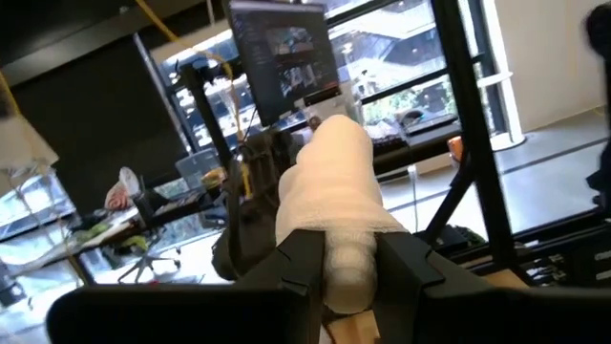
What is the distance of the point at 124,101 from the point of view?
2974 mm

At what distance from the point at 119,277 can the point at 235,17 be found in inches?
127.82

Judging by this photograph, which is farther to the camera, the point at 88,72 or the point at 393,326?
the point at 88,72

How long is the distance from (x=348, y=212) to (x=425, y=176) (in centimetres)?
313.5

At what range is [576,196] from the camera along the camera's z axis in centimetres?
184.0

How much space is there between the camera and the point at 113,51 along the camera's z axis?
2.85 m

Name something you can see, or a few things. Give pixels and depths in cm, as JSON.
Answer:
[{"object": "roll", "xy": [328, 206], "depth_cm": 9.7}]

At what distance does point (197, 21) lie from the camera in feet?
9.20

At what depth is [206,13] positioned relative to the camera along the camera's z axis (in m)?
2.79

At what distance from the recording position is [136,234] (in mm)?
1994

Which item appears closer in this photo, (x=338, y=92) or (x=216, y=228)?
(x=338, y=92)

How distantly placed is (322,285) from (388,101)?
10.541 feet

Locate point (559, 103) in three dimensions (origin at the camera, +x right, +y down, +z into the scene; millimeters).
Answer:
(2333, -663, 2830)

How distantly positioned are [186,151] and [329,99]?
254.8 cm

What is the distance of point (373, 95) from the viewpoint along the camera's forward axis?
308.5 centimetres

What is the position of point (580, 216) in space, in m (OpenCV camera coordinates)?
(0.557, 0.084, 0.624)

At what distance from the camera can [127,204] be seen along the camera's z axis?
109.72 inches

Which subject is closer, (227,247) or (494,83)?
(227,247)
